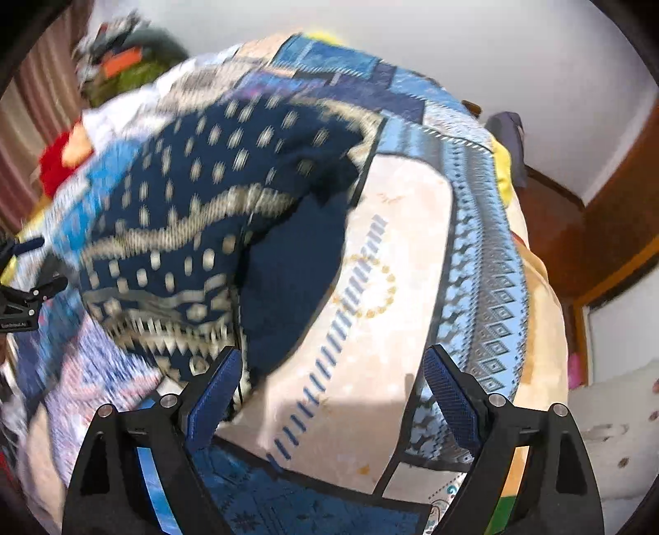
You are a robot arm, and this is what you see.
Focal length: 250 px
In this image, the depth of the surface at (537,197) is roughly 1171 millimetres.
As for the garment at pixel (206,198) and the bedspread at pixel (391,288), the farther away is the bedspread.
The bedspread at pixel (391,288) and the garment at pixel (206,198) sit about 156 millimetres from each other.
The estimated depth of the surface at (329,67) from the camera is 455 millimetres.
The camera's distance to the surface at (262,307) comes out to 171 millimetres.
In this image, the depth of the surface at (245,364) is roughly 154 millimetres.
